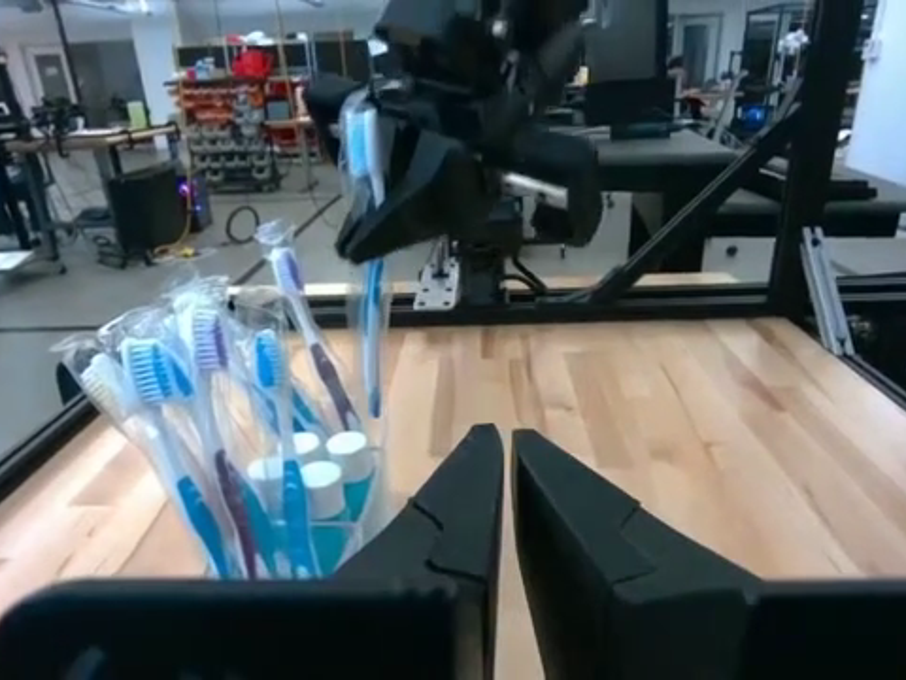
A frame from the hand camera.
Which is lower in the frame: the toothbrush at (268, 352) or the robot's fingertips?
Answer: the robot's fingertips
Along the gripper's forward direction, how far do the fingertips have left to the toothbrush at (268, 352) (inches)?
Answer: 7.1 in
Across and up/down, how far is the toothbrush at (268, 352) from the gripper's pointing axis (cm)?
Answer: left: 9.8 cm, down: 4.8 cm
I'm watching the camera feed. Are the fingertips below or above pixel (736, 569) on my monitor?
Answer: above
